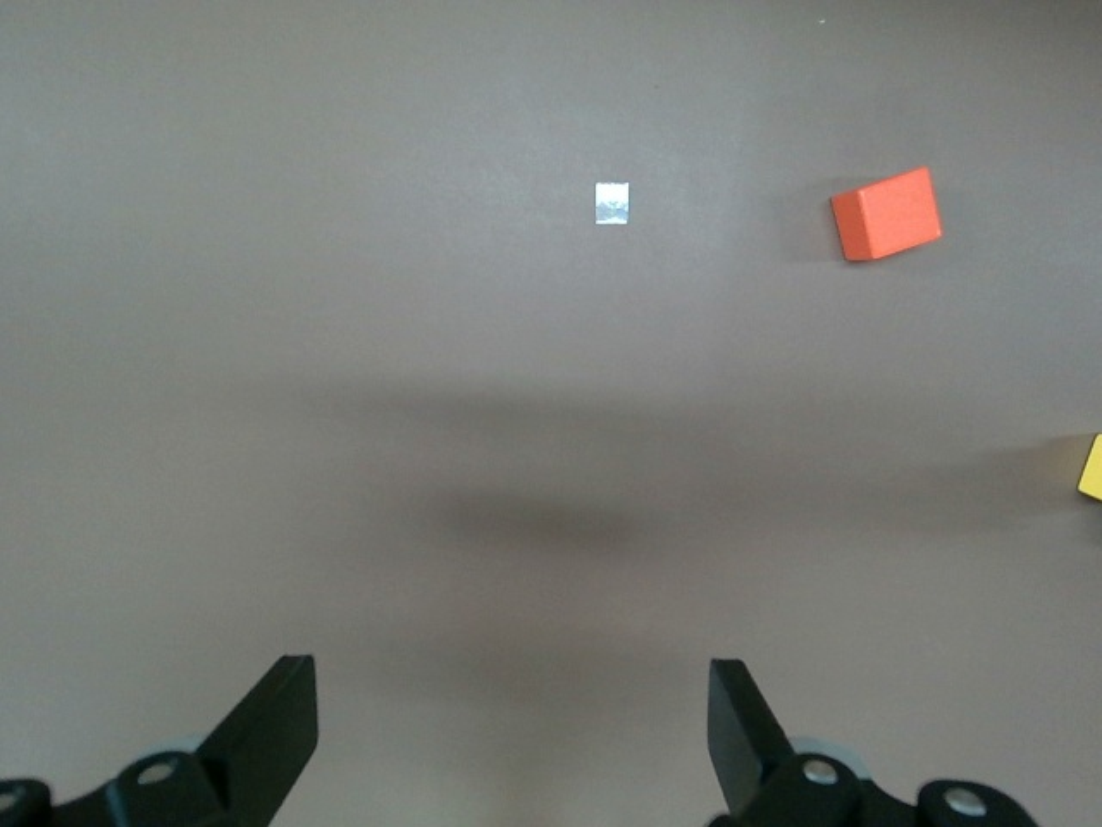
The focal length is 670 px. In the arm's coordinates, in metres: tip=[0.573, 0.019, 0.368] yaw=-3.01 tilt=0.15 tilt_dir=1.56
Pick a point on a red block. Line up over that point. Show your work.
Red block: pixel (889, 216)
Spot straight below the gripper: (552, 389)
Error right in the picture: about 0.233 m
Error up in the picture: about 0.125 m
Picture right, in the arm's axes = (cos(yaw), sin(yaw)) = (cos(-3.01), sin(-3.01)) = (-0.991, -0.131)
Picture up, in the arm's axes = (-sin(yaw), cos(yaw)) = (0.131, -0.991)
Move = error right * picture right + error up * picture up = 0.233 * (-0.991, -0.131) + 0.125 * (0.131, -0.991) = (-0.215, -0.154) m
Goal = tip + move = (0.573, 0.019) + (-0.215, -0.154) = (0.358, -0.135) m
Distance to move = sqrt((-0.215)^2 + (-0.154)^2) = 0.264 m
Lined up to begin with (within 0.02 m)? 0.264 >= 0.02, so no
